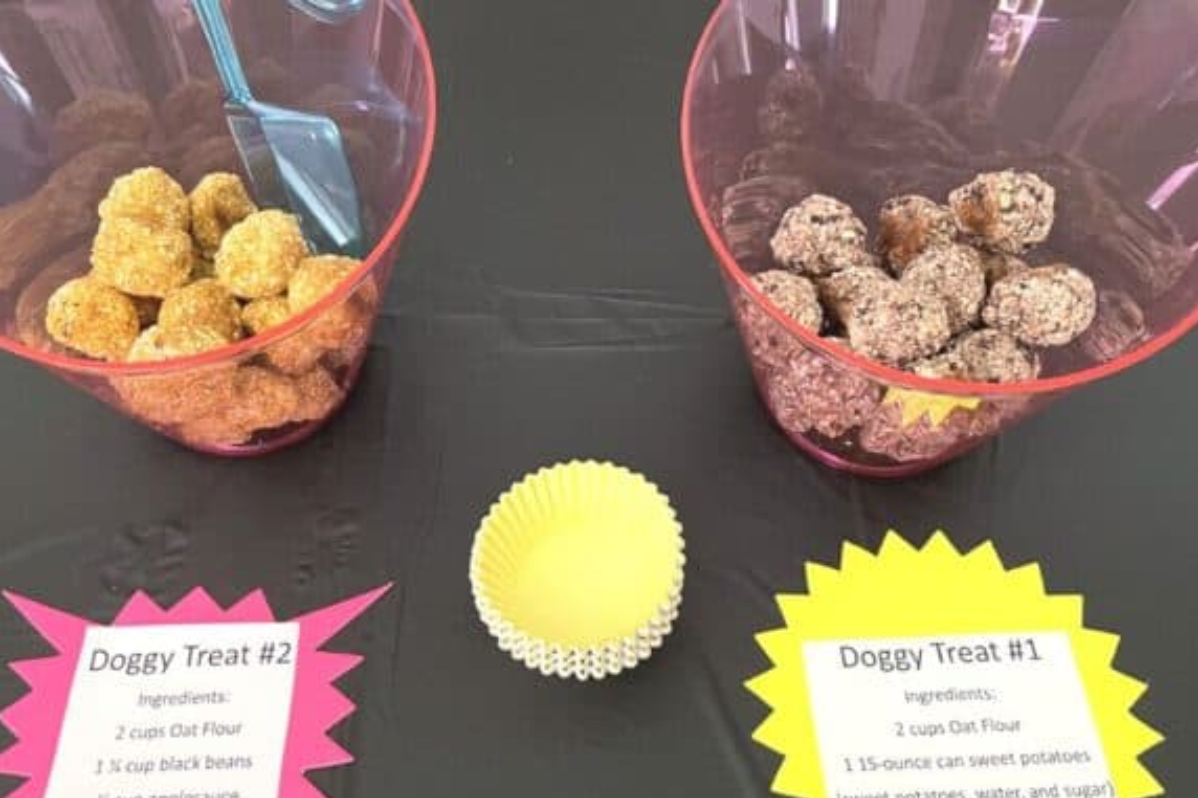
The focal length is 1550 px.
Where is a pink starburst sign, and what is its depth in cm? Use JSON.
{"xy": [174, 723], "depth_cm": 46.9}
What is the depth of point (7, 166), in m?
0.516
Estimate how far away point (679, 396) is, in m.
0.531
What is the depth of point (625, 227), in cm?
56.7
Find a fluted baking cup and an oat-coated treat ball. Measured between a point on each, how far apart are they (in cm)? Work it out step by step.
Fluted baking cup: at (579, 570), depth ≈ 48.7 cm
Oat-coated treat ball: at (983, 359), depth ≈ 46.3 cm
Difference across the image ≈ 13.7 cm
Depth difference = 48.7 - 46.3 = 2.4 cm
Distance = sqrt(difference across the image^2 + depth difference^2) = sqrt(13.7^2 + 2.4^2) = 13.9 cm
